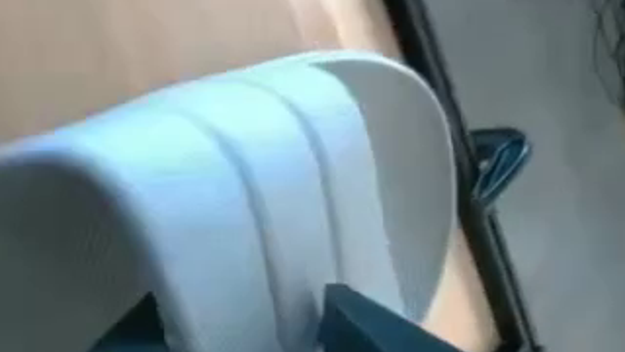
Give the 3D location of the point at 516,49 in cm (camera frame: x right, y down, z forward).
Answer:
(70.4, -44.0, 241.1)

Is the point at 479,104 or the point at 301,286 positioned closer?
the point at 301,286

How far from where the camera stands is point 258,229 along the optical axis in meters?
0.101

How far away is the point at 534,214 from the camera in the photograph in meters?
2.403

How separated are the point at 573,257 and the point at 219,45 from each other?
2.451m

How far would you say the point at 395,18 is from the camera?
465mm

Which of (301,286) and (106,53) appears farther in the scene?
(106,53)

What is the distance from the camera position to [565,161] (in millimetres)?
2582

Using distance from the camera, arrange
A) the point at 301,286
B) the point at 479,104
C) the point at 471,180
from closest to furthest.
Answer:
1. the point at 301,286
2. the point at 471,180
3. the point at 479,104

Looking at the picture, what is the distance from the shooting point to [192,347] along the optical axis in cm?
8.5

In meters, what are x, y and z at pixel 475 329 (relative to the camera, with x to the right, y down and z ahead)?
(0.123, 0.119, 0.514)

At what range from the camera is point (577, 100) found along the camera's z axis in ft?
8.787

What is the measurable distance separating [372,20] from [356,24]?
0.055 ft

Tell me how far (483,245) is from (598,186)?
243.8cm

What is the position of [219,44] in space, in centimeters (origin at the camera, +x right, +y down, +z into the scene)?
(-5.3, -7.4, 36.2)

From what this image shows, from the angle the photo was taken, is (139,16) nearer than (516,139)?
Yes

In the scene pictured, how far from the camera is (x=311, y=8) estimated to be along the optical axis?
416mm

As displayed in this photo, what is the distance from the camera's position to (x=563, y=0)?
2667 millimetres

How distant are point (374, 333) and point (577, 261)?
2.695 m

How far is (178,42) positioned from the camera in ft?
1.124

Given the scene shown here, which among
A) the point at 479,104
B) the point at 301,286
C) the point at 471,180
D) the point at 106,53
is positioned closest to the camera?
the point at 301,286
